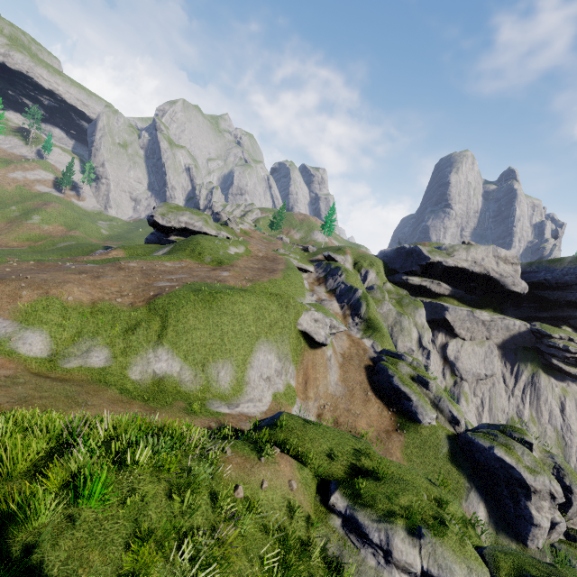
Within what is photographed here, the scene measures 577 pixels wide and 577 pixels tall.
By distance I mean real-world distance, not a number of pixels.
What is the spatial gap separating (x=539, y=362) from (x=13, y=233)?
343 feet

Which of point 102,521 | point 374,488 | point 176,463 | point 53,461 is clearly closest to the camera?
point 102,521

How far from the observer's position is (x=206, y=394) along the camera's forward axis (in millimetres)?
17953

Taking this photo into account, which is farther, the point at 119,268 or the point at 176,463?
the point at 119,268

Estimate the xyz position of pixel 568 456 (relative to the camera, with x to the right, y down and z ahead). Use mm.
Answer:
(44452, 26700, 45812)

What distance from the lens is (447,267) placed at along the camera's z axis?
55.1 meters

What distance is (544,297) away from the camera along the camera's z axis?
56094mm

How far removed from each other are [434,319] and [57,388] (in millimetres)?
56154

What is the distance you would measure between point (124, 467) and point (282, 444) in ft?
21.3

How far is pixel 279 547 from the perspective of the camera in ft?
26.7

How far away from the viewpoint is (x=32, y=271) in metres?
20.7

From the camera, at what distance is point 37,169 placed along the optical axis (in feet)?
261

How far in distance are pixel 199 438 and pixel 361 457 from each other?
7.09m

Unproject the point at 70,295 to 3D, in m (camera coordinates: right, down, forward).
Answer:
(-13.71, 0.43, 18.17)

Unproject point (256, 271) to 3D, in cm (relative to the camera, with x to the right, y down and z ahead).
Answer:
(-373, -194, 3359)

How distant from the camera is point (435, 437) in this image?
22016mm

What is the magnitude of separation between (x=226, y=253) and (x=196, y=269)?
766 centimetres

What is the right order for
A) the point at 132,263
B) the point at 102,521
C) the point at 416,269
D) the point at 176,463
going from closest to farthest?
1. the point at 102,521
2. the point at 176,463
3. the point at 132,263
4. the point at 416,269

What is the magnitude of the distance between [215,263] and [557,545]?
117 feet

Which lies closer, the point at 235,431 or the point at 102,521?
the point at 102,521

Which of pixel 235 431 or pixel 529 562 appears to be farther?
pixel 235 431

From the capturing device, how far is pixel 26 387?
41.6 ft

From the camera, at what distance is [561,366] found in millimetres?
50281
